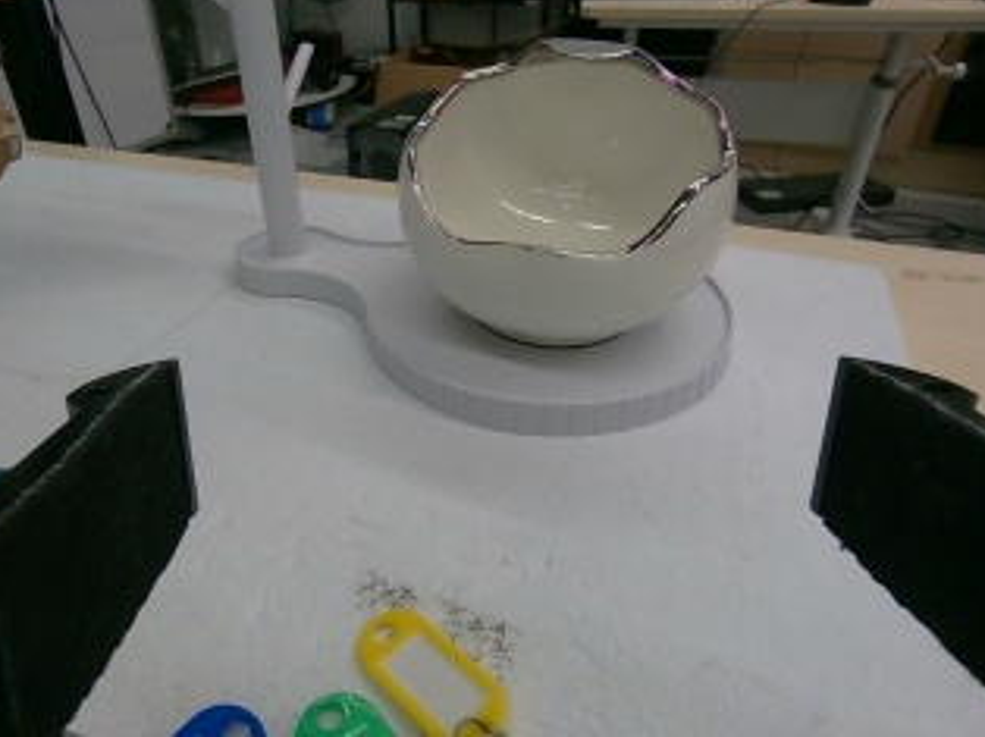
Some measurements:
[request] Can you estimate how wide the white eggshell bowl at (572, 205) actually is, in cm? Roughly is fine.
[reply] 12
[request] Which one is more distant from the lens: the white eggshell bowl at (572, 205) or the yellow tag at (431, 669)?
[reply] white eggshell bowl
